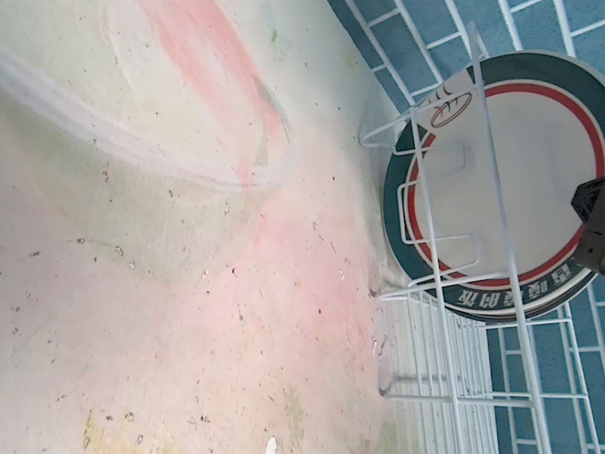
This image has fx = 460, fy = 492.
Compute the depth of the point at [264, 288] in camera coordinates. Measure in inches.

About 11.5 in.

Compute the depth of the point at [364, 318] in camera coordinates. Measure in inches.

About 16.2 in.

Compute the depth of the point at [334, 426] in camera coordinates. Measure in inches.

About 13.2 in.

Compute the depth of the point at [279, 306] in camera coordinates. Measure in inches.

About 12.0 in.

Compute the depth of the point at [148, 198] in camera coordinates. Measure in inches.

About 8.6 in.

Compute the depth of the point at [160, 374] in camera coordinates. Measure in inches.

About 8.2 in.

